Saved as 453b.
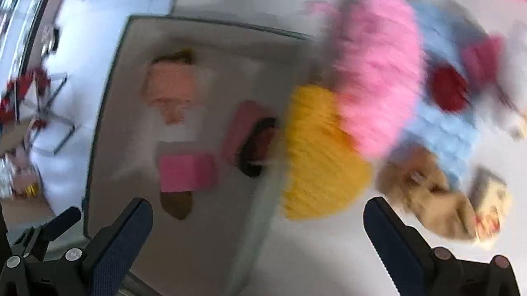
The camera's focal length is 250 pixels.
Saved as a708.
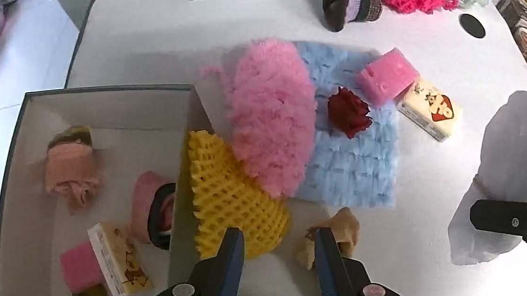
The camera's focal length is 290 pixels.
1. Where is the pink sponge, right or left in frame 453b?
right
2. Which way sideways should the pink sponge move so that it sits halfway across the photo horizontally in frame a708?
left
